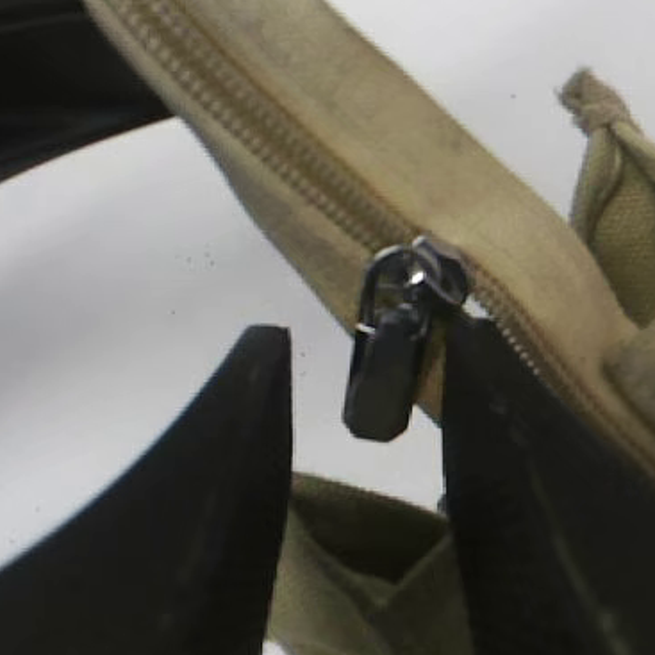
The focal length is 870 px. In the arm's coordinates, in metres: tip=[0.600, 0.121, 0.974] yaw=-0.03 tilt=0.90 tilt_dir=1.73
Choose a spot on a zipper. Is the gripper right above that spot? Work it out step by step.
Zipper: at (252, 136)
Where the gripper would land: (370, 394)
Gap right in the image ~ -0.007 m
Gap up in the image ~ 0.023 m
Image right, in the arm's axes = (cos(yaw), sin(yaw)) = (cos(-0.03), sin(-0.03)) = (1.000, -0.030)
Image up, in the arm's axes = (-sin(yaw), cos(yaw)) = (0.030, 1.000)
Move = gap right * image right + gap up * image up = -0.007 * (1.000, -0.030) + 0.023 * (0.030, 1.000) = (-0.006, 0.023) m
Goal = tip + move = (0.600, 0.121) + (-0.006, 0.023) = (0.594, 0.144) m
Length of the move = sqrt((-0.006)**2 + 0.023**2) = 0.024 m
Lined up (within 0.02 m)? 0.024 >= 0.02, so no
